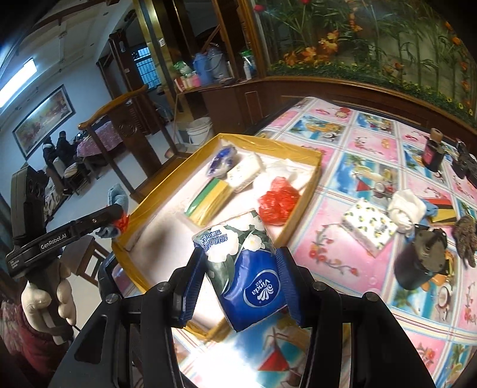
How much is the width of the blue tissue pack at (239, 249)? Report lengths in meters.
Approximately 0.044 m.
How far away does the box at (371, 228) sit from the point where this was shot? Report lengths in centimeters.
Close to 18.5 cm.
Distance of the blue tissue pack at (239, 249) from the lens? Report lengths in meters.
I'd estimate 0.114 m.
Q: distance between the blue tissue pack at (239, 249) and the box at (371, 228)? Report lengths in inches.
roughly 7.0 in
